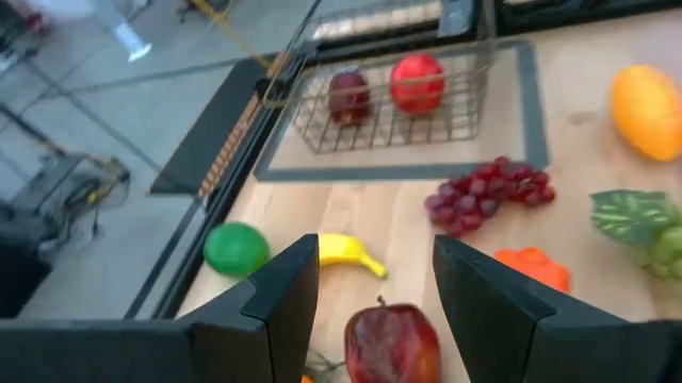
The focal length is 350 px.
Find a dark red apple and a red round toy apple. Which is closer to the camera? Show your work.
Dark red apple: at (348, 92), depth: about 47.6 cm
Red round toy apple: at (418, 81), depth: about 41.8 cm
Depths: 41.8 < 47.6
Closer: red round toy apple
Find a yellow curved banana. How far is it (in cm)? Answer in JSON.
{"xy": [342, 249], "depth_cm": 37.9}
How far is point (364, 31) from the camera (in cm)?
70.0
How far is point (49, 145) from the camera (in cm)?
254.9
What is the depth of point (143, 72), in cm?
357.5
